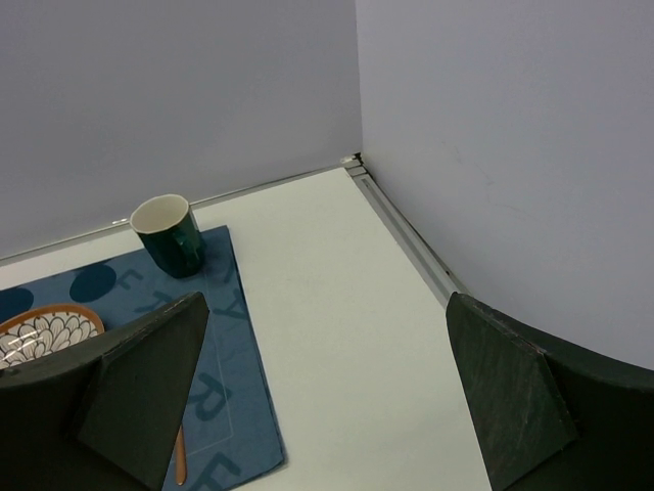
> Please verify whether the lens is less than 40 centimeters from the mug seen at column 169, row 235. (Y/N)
N.
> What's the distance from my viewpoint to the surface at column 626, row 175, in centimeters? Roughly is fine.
The depth is 30 centimeters.
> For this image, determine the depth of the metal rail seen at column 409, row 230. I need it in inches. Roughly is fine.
It's about 26 inches away.
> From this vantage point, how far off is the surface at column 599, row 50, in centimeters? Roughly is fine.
Maybe 30 centimeters.
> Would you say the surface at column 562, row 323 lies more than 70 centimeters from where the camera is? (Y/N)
N.
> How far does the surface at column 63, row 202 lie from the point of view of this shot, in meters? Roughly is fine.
Estimated at 0.70 meters.
